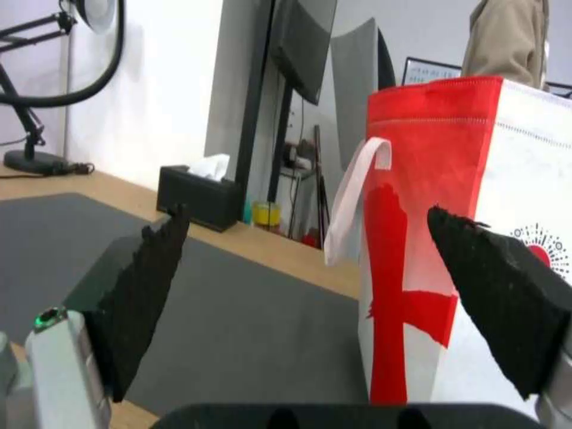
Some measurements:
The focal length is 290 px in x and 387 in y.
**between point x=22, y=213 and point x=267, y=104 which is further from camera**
Farther: point x=267, y=104

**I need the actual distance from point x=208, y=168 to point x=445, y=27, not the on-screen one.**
Around 285.9 cm, point to point.

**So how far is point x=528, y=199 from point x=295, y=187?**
About 190.7 cm.

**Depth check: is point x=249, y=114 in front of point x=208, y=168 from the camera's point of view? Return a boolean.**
False

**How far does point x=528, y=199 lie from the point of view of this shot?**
Looks like 22.7 cm.

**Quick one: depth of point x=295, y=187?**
It's 212.6 cm away.

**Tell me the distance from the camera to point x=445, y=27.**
Roughly 276.0 cm.

